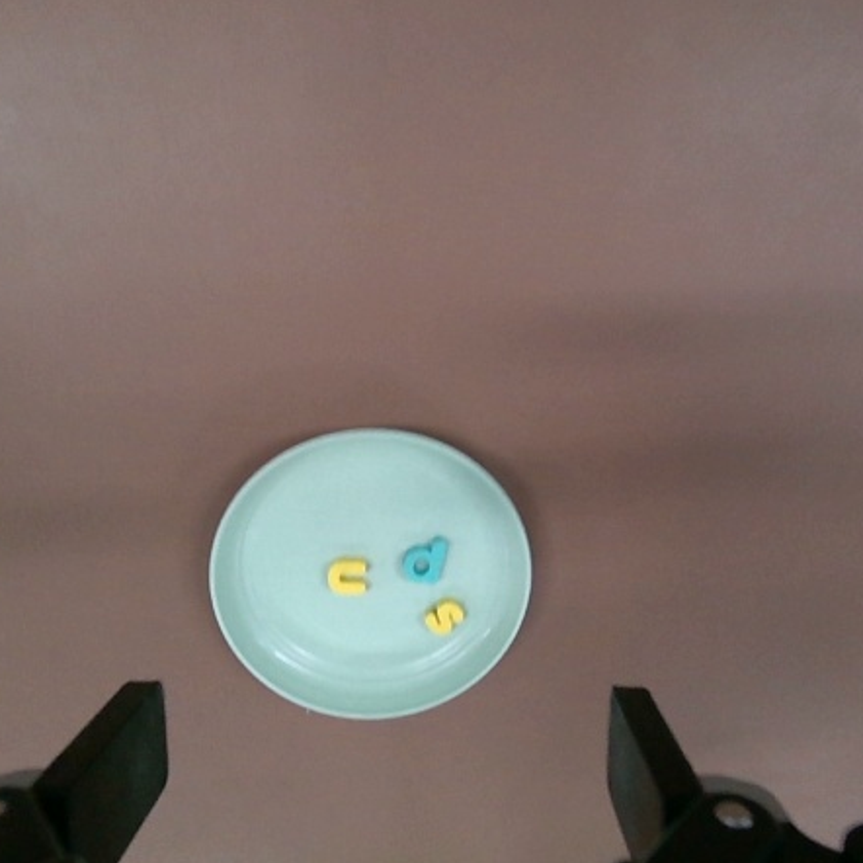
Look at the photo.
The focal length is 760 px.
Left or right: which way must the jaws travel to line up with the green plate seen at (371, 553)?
It's left for the green plate.
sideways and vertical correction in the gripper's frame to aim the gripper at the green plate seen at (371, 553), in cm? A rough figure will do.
Shift 3 cm to the left and 6 cm down.
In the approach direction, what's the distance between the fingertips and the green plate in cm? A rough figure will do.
That'd be 32 cm.
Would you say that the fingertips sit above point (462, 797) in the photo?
Yes.
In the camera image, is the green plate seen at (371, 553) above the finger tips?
Yes.
